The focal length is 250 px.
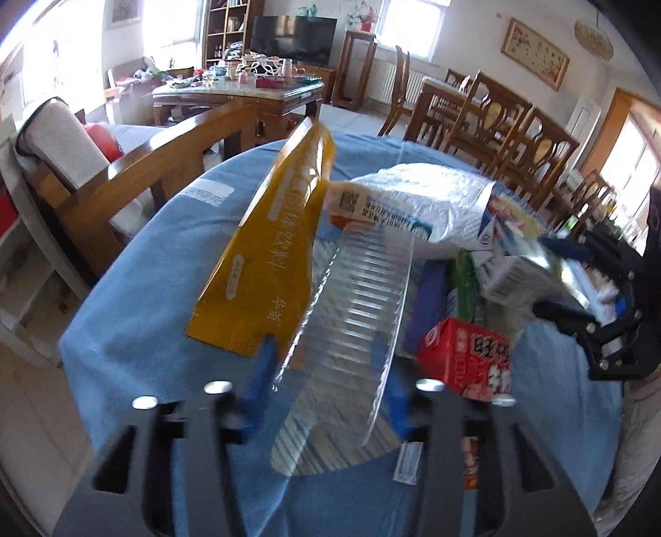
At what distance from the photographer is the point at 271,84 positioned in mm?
1405

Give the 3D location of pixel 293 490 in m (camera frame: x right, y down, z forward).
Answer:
(-0.014, 0.095, 0.084)

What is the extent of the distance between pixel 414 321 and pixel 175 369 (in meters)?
0.131

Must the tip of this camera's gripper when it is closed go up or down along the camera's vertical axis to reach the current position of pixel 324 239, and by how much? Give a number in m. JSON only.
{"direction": "up", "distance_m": 0.061}

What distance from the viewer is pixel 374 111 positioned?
111.28 inches

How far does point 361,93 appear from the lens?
2590 millimetres

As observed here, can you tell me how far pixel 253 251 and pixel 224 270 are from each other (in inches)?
0.63

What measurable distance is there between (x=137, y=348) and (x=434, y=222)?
18.9 centimetres

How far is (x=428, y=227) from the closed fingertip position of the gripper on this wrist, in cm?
9.4

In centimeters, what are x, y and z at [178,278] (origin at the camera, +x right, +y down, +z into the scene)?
(-8.8, 0.1, 13.6)

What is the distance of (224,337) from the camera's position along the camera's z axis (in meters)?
0.114

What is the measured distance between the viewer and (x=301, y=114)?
2019 mm

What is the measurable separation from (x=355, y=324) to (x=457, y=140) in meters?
1.976

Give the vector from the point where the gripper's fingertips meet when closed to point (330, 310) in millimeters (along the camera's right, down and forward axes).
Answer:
(3, -17, 3)

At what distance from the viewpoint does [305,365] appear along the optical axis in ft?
0.382

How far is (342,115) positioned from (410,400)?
3051 millimetres

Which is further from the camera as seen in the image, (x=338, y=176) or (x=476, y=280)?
(x=338, y=176)

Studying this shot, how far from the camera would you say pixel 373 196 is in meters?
0.152

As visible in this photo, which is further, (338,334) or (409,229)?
(409,229)

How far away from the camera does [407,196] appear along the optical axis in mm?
151

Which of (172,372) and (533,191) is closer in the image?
(172,372)

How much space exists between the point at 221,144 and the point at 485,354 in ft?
3.682

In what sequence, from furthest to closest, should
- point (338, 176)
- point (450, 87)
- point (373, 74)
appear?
1. point (373, 74)
2. point (450, 87)
3. point (338, 176)

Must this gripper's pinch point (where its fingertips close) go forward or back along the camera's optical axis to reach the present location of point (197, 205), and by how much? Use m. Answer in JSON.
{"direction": "forward", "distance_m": 0.042}

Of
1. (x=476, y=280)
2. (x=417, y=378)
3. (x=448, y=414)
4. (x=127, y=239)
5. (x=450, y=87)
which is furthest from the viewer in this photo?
(x=450, y=87)

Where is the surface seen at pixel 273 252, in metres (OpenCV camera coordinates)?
(-0.024, -0.011, 0.116)

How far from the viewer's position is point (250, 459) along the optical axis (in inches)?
3.49
